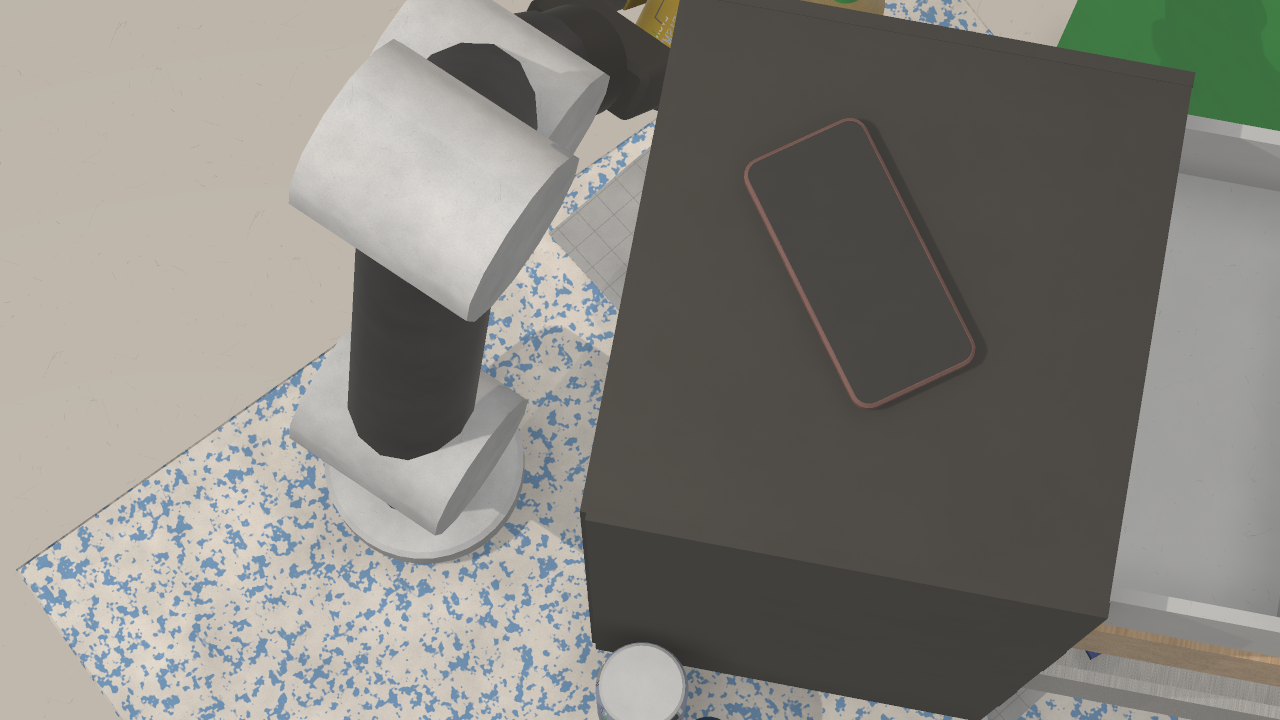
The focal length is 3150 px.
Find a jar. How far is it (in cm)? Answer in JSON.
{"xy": [641, 684], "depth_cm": 210.8}
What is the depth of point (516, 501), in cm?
227.3
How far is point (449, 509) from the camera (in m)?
2.077
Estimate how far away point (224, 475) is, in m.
2.289
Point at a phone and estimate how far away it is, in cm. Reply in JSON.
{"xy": [859, 263], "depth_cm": 167.9}
